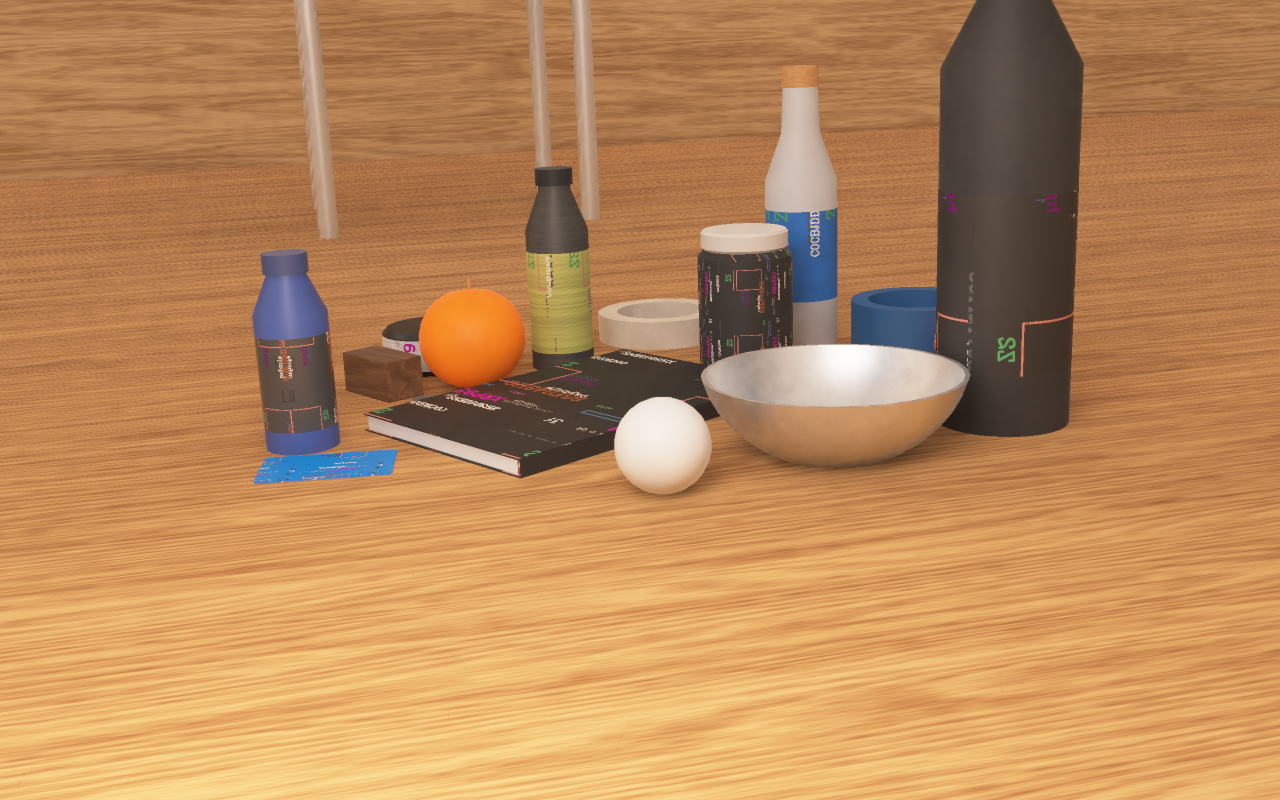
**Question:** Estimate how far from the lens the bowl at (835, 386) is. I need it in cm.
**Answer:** 93.8 cm.

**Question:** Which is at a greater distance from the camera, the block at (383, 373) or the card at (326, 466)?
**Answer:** The block.

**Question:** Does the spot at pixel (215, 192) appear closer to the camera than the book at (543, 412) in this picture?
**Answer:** Nope.

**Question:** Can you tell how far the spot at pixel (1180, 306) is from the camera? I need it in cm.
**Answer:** 127.2 cm.

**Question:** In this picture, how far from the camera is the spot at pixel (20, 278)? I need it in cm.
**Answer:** 170.4 cm.

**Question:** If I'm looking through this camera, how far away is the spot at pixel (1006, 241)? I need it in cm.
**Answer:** 86.3 cm.

